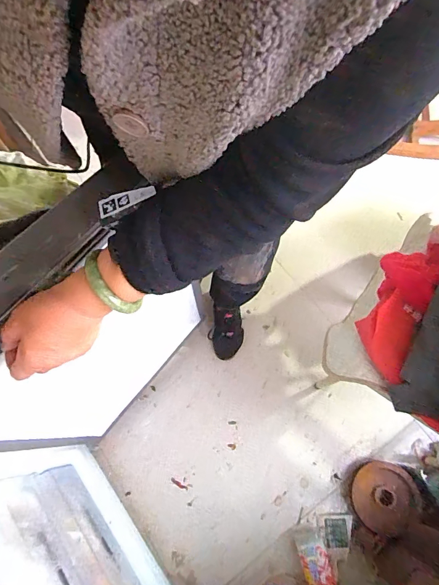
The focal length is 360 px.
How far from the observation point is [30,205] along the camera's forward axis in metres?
0.680

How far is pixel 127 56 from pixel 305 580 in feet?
3.552

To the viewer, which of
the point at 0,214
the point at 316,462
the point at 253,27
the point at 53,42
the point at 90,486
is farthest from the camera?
the point at 316,462

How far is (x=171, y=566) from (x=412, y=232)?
1.041 meters

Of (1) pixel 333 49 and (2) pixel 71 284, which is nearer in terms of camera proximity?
(1) pixel 333 49

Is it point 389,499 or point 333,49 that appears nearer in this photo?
point 333,49

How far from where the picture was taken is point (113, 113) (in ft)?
0.756

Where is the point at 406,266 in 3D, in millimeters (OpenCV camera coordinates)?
(365, -51, 698)

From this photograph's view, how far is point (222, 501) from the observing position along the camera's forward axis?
95.8 cm

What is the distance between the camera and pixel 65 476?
2.753 feet

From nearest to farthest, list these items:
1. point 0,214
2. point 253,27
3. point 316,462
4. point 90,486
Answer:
point 253,27 → point 0,214 → point 90,486 → point 316,462

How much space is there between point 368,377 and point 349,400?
41.2cm

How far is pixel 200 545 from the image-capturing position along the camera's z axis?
3.018 ft

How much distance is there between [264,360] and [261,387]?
0.264 ft

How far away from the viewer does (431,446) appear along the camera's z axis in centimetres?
97.5

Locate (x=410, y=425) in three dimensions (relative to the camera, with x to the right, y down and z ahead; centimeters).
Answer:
(54.4, 37.9, 101.6)

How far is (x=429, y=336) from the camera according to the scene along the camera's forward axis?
62.4cm

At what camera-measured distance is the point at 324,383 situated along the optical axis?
1032 millimetres

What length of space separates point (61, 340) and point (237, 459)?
777 mm

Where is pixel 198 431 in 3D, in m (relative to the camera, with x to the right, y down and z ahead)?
(-0.059, 0.400, 1.020)

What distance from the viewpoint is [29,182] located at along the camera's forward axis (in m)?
0.764

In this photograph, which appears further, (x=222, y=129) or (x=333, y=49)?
(x=222, y=129)

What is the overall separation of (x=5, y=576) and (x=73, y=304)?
43.7cm
